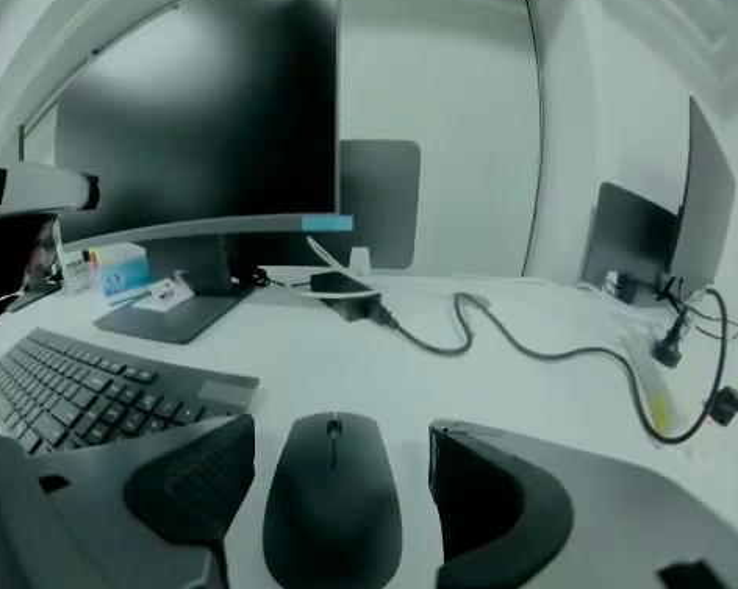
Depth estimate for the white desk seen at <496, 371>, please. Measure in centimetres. 21.2 centimetres
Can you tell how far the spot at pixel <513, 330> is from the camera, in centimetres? 28.7 centimetres
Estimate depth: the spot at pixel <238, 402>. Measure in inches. 5.1 inches
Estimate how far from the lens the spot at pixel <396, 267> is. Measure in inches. 18.3 inches
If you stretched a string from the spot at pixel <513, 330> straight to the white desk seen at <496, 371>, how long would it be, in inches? 4.1 inches
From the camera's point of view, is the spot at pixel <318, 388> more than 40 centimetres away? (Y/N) N
